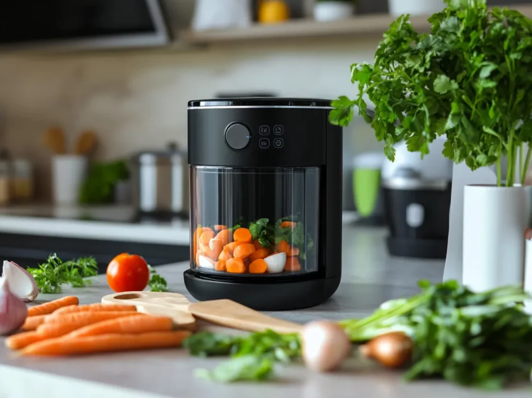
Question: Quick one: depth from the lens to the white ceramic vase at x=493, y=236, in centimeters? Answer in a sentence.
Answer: The white ceramic vase at x=493, y=236 sits 141.6 centimeters from the camera.

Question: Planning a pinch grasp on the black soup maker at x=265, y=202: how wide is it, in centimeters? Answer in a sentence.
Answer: To fit around the black soup maker at x=265, y=202, the fingers should spread 19.1 centimeters.

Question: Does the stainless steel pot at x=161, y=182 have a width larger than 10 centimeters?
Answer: yes

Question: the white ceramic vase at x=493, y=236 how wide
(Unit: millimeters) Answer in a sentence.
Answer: The white ceramic vase at x=493, y=236 is roughly 74 millimeters across.

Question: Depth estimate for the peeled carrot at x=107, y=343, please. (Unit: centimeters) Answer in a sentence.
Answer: The depth of the peeled carrot at x=107, y=343 is 125.3 centimeters.

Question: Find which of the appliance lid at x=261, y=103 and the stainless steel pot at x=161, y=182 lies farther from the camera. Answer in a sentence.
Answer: Of the two, the appliance lid at x=261, y=103 and the stainless steel pot at x=161, y=182, the farther is the stainless steel pot.

